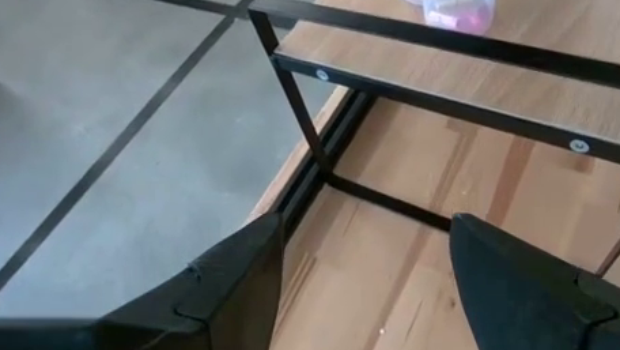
For this image, is the camera closer to the point at 158,49 or not, when compared with the point at 301,149?
=> No
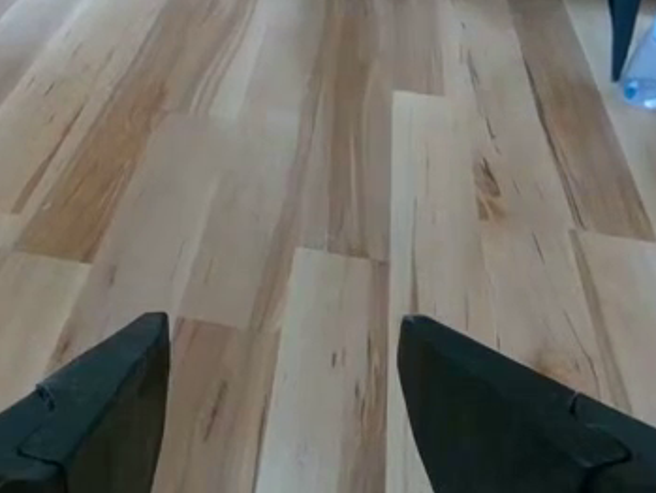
For this image, is the camera closer to the point at 44,53 or not, when compared with the point at 292,200?
=> No
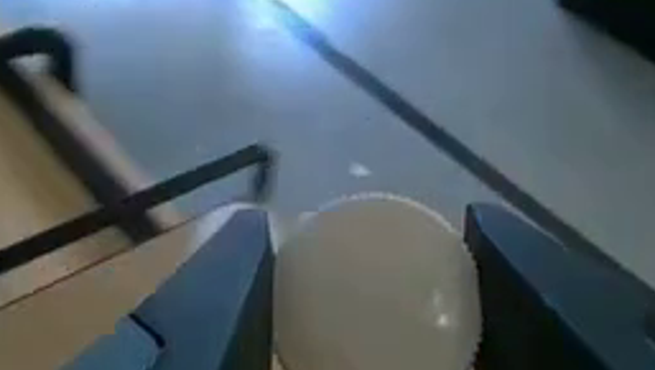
For this image, is the camera closer to the point at 556,123 or not, when compared with the point at 470,261?
=> No
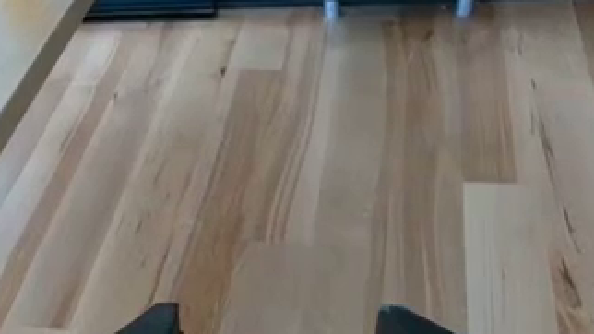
For this image, is the camera closer to the point at 384,56 or not, when compared with the point at 115,294?
=> No
